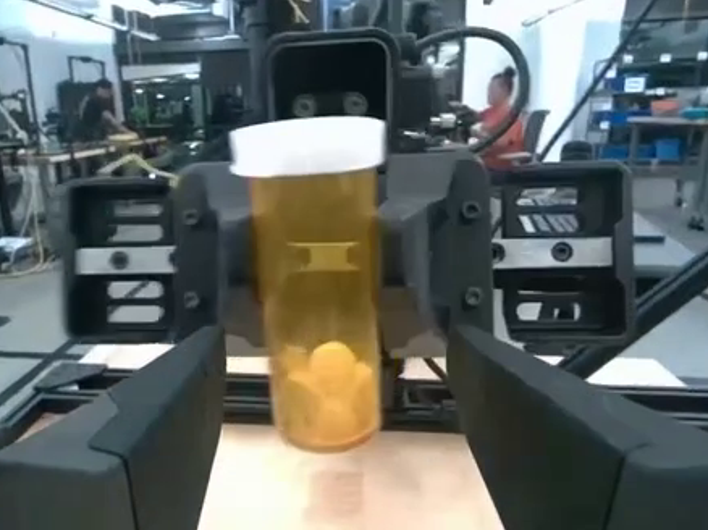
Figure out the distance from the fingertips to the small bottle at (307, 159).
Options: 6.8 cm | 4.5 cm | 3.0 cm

4.5 cm

